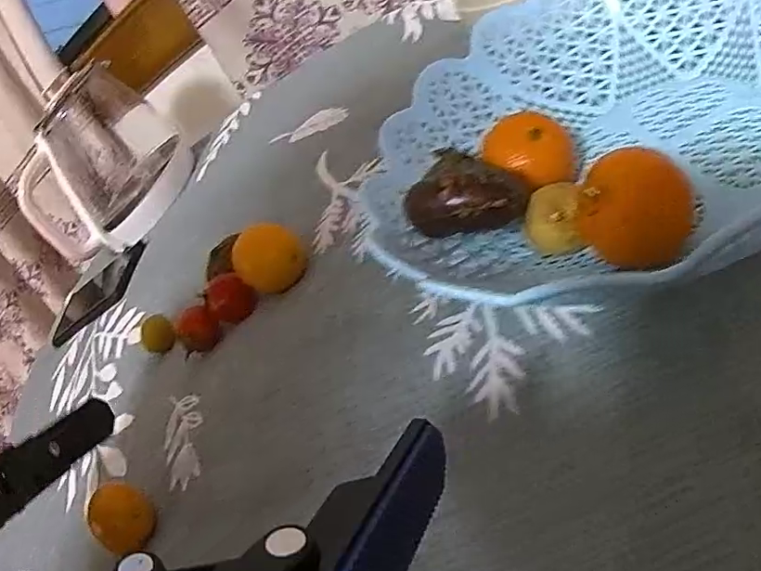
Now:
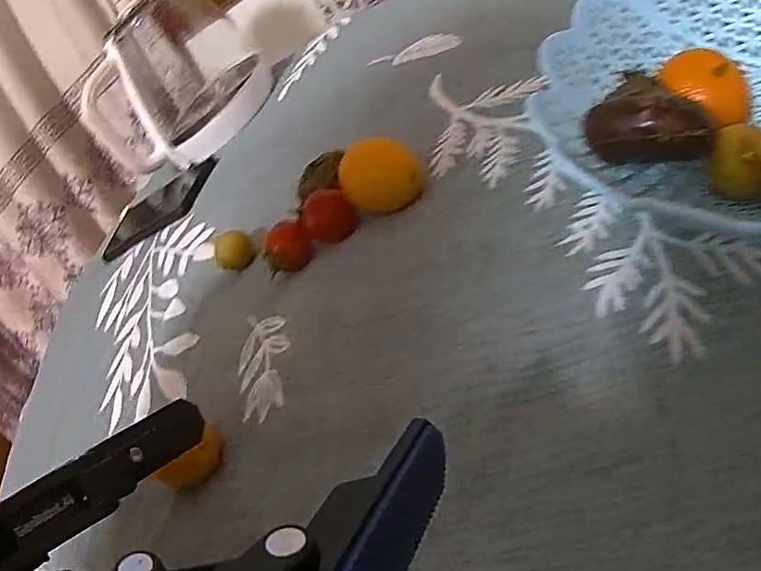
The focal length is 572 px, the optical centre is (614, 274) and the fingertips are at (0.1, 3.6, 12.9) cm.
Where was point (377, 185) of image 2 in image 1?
[266, 268]
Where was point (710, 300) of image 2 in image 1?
[526, 358]
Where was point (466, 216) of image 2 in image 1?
[339, 291]
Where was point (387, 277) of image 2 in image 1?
[277, 353]
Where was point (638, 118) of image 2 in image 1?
[442, 197]
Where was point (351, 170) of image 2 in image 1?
[242, 254]
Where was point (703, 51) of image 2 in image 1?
[527, 114]
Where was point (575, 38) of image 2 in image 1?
[416, 114]
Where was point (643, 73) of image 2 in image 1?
[456, 149]
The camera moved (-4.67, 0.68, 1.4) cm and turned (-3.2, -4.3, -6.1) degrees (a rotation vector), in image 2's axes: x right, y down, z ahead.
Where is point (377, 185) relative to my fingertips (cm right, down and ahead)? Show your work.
Match in image 1: (266, 268)
Lens distortion: too large to triangulate
Depth by eye ≈ 25.6 cm
Right of the camera ≈ -11.3 cm
Down from the camera ≈ -4.2 cm
From the fingertips = (right, down, depth) − fingertips = (-11.3, -4.2, 25.6) − (0.1, 3.6, 12.9) = (-11.4, -7.8, 12.7) cm
Between the fingers? no
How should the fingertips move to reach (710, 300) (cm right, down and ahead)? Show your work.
Match in image 1: (526, 358)
Lens distortion: small
With the camera's turn undone = (526, 358) rotated by (3.2, 4.3, 6.1) degrees = (563, 318)
Shift in x = 563 − 710 = -147 px
Pixels from centre = 563 − 614 = -51 px
Depth = (focal length × move right − pixels from centre × move ahead) / shift = (572 × (-4.67) − (-51) × 1.4) / (-147) = (-2671.24 − (-71.4)) / (-147) = -2599.84 / (-147) = 17.7 cm
Right of the camera = (x − centre x) × depth / focal length = (710 − 614) × 17.7 / 572 = 3.0 cm
Down from the camera = (y − centre y) × depth / focal length = (300 − 274) × 17.7 / 572 = 0.8 cm
From the fingertips = (right, down, depth) − fingertips = (3.0, 0.8, 17.7) − (0.1, 3.6, 12.9) = (2.9, -2.8, 4.8) cm
Between the fingers? no
